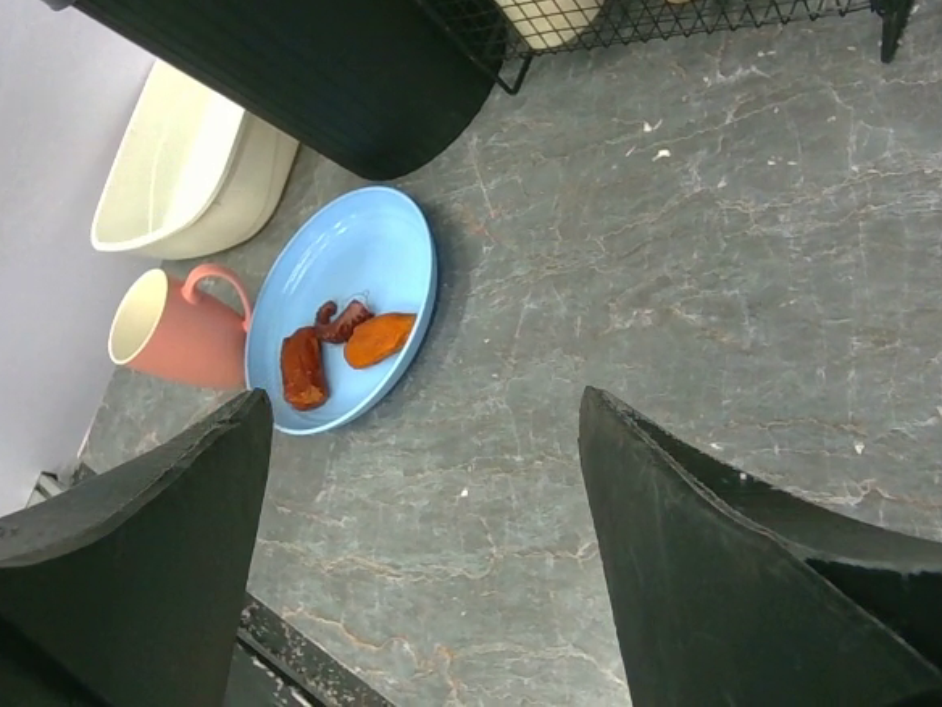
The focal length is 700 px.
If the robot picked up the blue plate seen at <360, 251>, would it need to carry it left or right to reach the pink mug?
Left
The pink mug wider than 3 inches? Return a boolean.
True
